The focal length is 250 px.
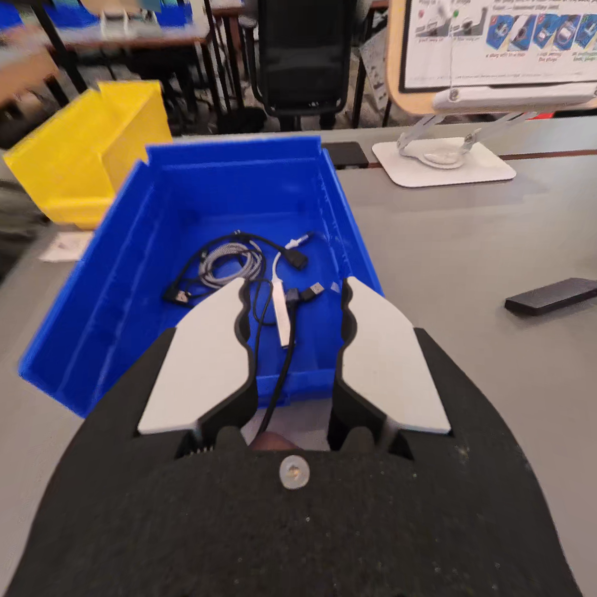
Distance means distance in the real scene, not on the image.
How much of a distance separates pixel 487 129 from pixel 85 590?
645mm

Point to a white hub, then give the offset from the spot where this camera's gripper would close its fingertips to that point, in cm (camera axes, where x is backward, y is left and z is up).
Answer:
(281, 315), offset (-11.9, 1.7, -2.7)

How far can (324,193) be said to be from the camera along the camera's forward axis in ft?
0.932

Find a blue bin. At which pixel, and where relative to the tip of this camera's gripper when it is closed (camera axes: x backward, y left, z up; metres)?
[181, 219], offset (-0.212, 0.165, 0.102)

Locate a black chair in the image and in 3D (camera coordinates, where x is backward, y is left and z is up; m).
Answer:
(307,55), at (-1.303, -0.044, 1.266)

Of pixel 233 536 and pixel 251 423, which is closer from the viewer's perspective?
pixel 233 536

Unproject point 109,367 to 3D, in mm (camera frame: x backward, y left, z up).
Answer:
(-192, 145, -52)

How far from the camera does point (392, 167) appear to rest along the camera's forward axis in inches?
18.15

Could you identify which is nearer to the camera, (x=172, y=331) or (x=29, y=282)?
(x=172, y=331)

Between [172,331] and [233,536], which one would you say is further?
[172,331]

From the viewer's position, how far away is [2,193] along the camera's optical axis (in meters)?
0.490

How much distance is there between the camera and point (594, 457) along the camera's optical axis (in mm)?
198

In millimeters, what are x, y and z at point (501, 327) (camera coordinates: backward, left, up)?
(-268, -217, -31)

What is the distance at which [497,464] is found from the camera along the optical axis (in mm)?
54

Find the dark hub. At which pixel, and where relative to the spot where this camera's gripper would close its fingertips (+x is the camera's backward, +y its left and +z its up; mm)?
(552,295), offset (-123, -271, -7)

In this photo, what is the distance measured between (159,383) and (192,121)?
9.859 feet

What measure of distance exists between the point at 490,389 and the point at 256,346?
0.220 m

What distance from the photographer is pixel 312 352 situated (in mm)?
249

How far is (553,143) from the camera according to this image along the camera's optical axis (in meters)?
0.518

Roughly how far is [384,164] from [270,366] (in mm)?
429

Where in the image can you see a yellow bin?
[87, 151]

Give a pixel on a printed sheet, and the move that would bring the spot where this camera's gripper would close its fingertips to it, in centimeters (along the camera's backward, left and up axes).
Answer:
[497,48], offset (-15.9, -24.1, 29.1)

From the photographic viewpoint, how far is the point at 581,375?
236mm
